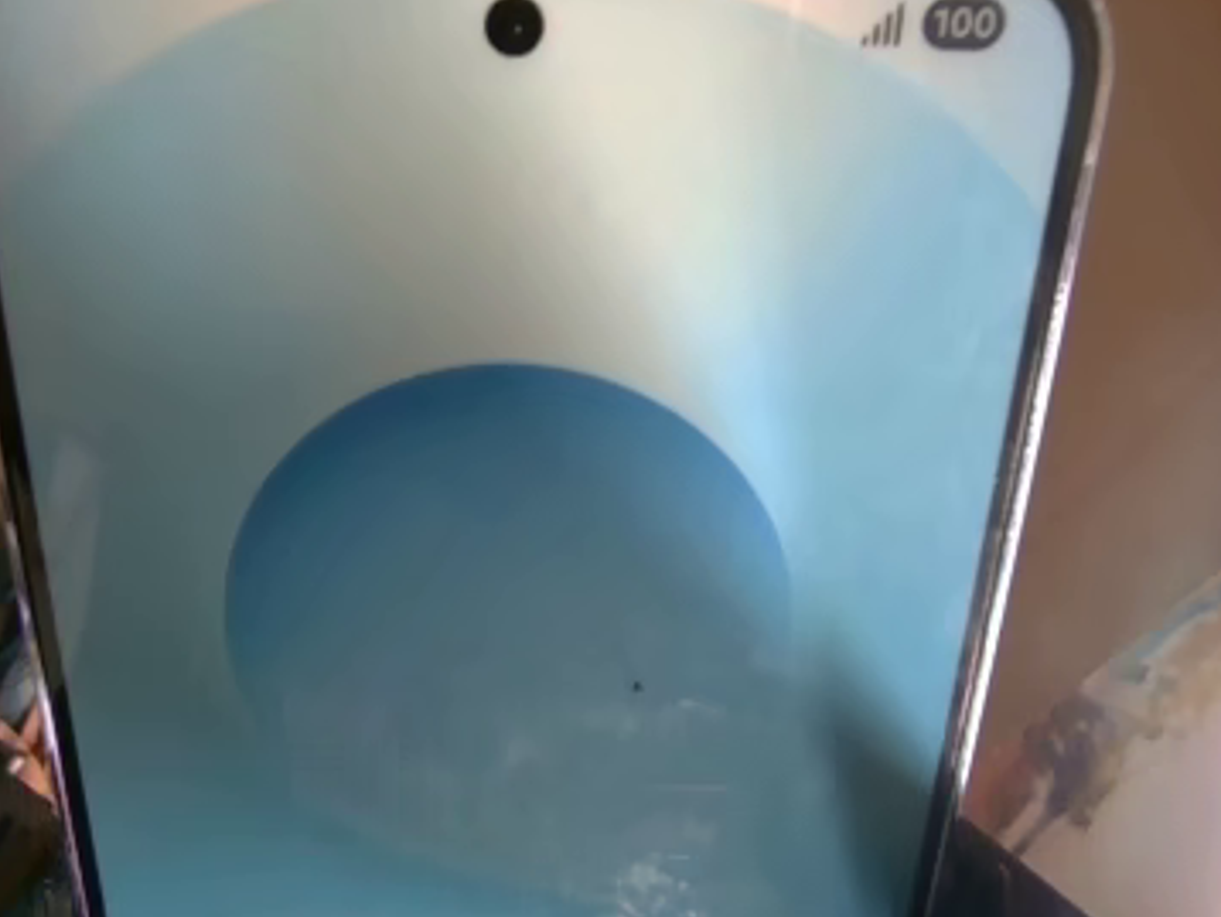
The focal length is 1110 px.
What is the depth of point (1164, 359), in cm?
85.1
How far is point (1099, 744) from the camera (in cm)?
224.6
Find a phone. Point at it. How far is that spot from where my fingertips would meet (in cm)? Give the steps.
Where the fingertips would meet: pixel (499, 876), depth ~ 9.5 cm
Phone: pixel (520, 240), depth ~ 6.9 cm
Forward = object depth - fingertip depth = 6.9 - 9.5 = -2.6 cm
Right of the fingertips ~ 0.2 cm
Down from the fingertips ~ -4.9 cm
Total distance = sqrt(forward**2 + right**2 + down**2) = sqrt((-2.6)**2 + 0.2**2 + (-4.9)**2) = 5.6 cm
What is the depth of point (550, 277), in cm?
6.9
